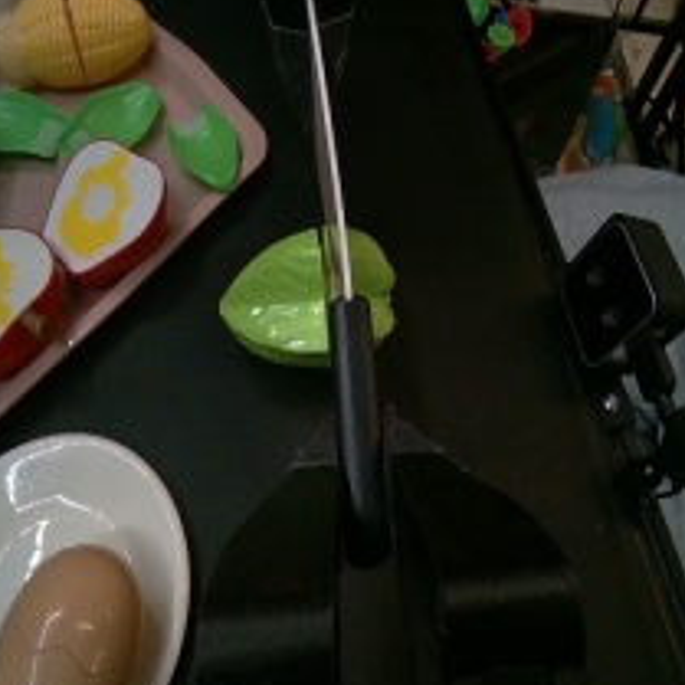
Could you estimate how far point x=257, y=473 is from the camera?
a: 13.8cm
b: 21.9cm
b
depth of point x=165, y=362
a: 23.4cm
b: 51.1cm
a
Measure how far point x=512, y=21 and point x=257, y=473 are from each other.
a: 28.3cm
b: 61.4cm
b
